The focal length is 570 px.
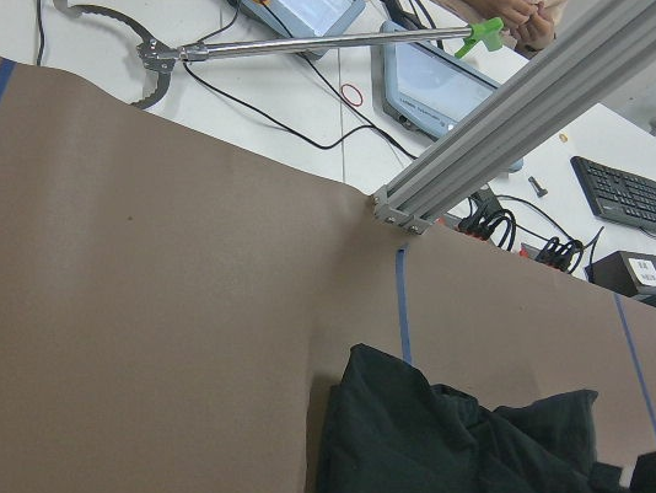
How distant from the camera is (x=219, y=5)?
2.673ft

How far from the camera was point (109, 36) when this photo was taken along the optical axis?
67.4cm

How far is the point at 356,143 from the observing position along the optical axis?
84.3 cm

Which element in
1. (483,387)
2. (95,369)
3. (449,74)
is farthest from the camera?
(449,74)

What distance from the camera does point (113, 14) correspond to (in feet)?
2.208

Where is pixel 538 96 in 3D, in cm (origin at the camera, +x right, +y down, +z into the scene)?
(17.6, -12.5, 47.9)

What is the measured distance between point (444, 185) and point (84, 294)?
13.55 inches

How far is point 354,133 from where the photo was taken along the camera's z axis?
0.850 meters

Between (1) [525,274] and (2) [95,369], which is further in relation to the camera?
(1) [525,274]

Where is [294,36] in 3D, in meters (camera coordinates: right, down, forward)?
(-0.050, -0.308, 0.832)

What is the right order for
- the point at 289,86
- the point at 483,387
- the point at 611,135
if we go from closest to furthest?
the point at 483,387 → the point at 289,86 → the point at 611,135

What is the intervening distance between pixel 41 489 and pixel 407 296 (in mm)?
369

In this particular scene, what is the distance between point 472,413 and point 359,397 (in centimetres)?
12.7

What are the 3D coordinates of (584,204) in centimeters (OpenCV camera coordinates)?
(50.7, -8.3, 114.4)

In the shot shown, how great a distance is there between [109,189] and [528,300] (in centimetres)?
50.2

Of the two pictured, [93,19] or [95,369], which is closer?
[95,369]

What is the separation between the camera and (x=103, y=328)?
1.322 ft

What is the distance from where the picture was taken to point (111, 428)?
1.233 feet

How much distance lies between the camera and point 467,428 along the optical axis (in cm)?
54.7

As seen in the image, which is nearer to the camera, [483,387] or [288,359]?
[288,359]

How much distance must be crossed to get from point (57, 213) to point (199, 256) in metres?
0.114

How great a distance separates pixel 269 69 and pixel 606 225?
2.481 feet

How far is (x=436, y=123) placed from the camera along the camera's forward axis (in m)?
0.936
